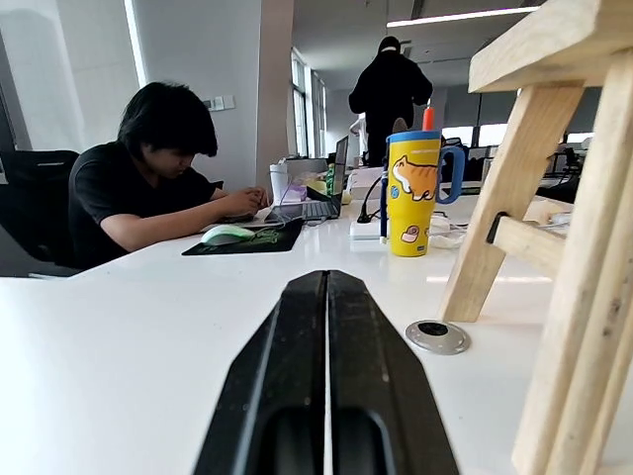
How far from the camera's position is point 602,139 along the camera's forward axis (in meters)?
0.123

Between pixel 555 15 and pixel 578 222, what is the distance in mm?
88

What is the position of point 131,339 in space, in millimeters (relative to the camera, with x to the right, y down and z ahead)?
(-205, 86, 320)

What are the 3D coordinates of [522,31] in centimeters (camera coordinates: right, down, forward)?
(10.4, -11.9, 15.5)

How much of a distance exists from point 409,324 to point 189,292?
1.024ft

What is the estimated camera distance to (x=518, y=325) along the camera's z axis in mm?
304

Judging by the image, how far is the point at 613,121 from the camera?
0.386 feet

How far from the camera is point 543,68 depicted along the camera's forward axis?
0.155 meters

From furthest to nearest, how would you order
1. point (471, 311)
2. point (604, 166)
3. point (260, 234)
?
point (260, 234) → point (471, 311) → point (604, 166)

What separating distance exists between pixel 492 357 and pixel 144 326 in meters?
0.363

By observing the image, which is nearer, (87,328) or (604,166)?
(604,166)

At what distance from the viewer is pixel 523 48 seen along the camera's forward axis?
0.502 ft

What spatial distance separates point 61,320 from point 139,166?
0.683 meters

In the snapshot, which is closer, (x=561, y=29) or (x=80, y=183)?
(x=561, y=29)

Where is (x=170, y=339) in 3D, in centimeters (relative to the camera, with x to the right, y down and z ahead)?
(-16.0, 8.5, 31.5)

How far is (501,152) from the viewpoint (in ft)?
0.763

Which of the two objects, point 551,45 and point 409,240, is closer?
point 551,45

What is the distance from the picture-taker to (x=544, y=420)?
140mm

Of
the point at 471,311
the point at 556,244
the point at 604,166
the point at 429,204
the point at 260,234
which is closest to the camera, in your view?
the point at 604,166

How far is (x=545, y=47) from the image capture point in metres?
0.134

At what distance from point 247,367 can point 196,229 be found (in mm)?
842

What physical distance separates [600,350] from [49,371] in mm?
403

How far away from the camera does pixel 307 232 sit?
2.596 ft
